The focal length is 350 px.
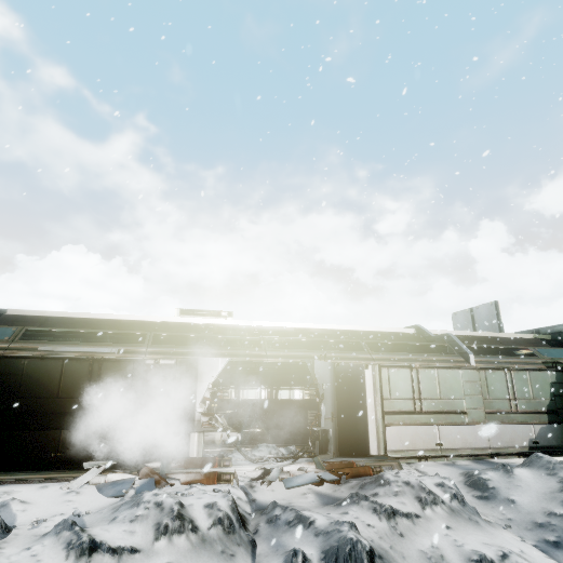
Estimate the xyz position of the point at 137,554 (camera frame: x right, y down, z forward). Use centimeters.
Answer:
(-201, 385, 449)

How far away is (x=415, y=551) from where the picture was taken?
17.9 feet

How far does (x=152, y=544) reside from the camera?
185 inches

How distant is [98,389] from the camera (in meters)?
8.75

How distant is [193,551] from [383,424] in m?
7.28

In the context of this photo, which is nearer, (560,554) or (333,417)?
(560,554)

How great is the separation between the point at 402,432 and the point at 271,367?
26.2 ft

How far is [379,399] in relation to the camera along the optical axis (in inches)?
426

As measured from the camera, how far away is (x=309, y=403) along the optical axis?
60.6 feet

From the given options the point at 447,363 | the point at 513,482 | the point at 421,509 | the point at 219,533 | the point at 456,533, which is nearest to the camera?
the point at 219,533

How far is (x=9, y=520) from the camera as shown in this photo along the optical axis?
556 cm

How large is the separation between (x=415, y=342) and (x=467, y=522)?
6.95 meters

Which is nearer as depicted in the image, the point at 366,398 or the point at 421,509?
the point at 421,509

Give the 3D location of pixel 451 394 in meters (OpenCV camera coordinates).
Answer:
(5.47, 3.78, 11.32)

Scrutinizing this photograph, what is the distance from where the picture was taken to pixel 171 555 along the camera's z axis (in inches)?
182

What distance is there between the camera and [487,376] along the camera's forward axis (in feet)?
38.9

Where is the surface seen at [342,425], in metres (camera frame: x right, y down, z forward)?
(1.80, 4.41, 10.26)

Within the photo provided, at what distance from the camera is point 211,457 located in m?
8.43

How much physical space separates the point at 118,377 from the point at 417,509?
762cm

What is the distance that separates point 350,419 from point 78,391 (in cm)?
773

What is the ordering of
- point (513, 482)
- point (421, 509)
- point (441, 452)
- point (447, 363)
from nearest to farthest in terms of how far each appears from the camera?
point (421, 509), point (513, 482), point (441, 452), point (447, 363)

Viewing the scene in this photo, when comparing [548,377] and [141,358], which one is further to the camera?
[548,377]

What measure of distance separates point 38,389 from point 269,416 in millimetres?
11579
